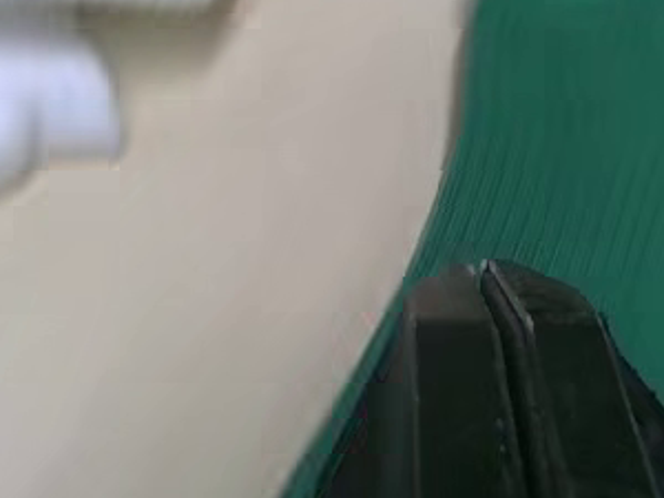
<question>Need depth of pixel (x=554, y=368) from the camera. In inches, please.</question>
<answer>2.7</answer>
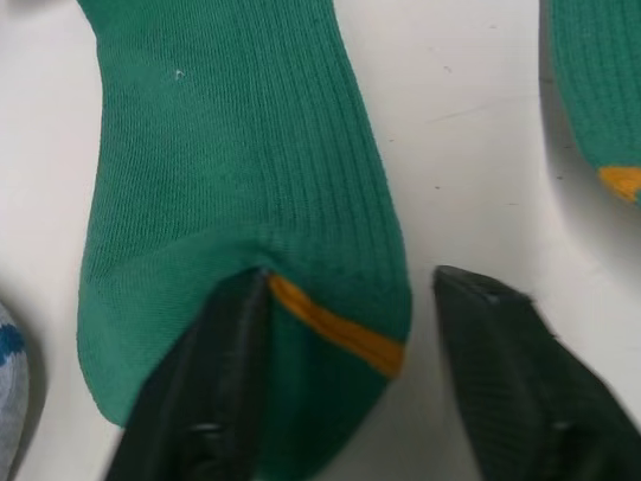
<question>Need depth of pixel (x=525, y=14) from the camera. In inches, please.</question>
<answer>4.6</answer>
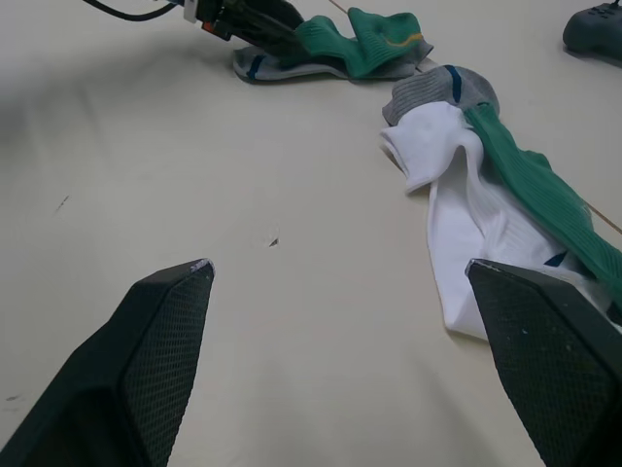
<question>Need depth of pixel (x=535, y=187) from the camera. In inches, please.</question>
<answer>9.8</answer>
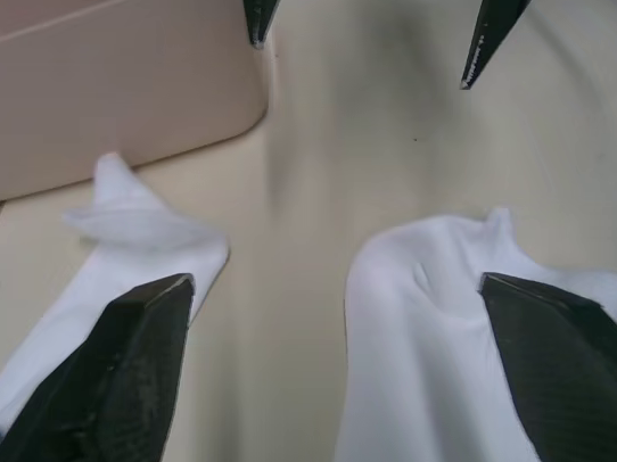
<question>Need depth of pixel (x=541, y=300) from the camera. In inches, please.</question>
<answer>3.0</answer>
